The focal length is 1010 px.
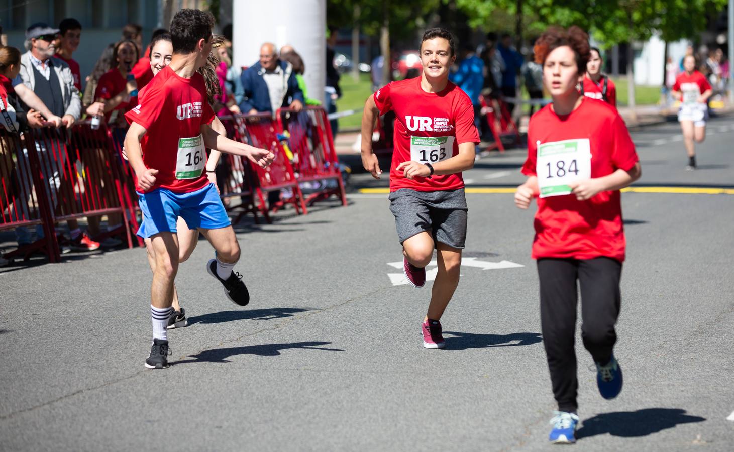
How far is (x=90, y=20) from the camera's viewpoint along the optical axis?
55.9 ft

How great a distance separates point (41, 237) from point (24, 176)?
66 cm

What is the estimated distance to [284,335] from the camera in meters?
6.62

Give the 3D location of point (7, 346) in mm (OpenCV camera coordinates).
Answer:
(-2241, 754, 6332)

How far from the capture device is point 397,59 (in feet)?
211

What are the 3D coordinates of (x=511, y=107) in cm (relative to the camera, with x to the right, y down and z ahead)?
(333, -272, 2333)

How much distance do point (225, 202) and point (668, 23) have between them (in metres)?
23.8

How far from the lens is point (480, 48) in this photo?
26.2 m

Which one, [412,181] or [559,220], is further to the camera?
[412,181]

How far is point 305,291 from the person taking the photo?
8.06m

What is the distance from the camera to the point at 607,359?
455cm

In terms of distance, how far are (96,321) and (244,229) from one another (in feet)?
15.0

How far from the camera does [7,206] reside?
9.30 meters

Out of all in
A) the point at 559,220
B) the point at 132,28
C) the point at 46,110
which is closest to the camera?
the point at 559,220

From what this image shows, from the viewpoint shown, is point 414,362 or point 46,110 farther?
point 46,110

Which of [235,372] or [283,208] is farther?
[283,208]

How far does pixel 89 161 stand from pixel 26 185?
79 centimetres

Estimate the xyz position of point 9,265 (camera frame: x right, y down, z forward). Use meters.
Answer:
(-3.27, 0.37, 9.29)

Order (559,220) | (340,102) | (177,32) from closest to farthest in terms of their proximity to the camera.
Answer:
(559,220), (177,32), (340,102)

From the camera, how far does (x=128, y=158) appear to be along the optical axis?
18.2 ft

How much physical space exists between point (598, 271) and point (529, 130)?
2.34 ft

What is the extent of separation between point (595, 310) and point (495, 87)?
18.2 meters

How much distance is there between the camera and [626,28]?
31.2m
